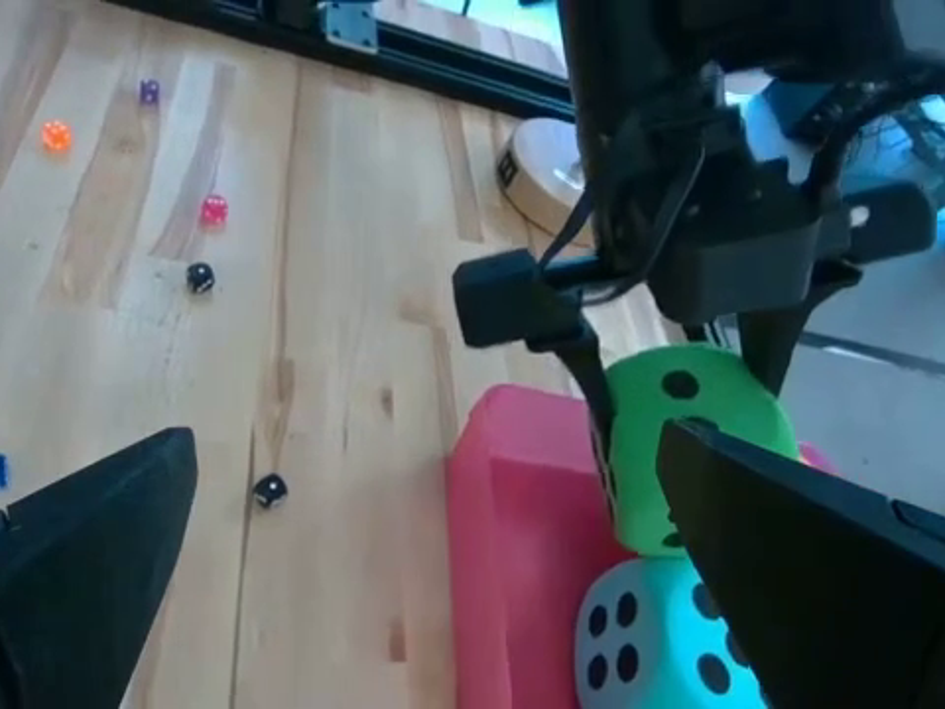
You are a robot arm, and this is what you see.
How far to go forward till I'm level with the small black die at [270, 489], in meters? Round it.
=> Something like 0.20 m.
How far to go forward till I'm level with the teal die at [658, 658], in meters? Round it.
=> Something like 0.13 m.
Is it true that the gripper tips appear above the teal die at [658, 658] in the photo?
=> Yes.
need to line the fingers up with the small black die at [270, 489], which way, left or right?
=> Confirmed: left.
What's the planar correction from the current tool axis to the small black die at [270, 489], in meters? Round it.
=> It's 0.07 m left and 0.13 m down.
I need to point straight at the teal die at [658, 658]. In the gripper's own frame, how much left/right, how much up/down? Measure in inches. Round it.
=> You'd move 5 in right and 7 in down.
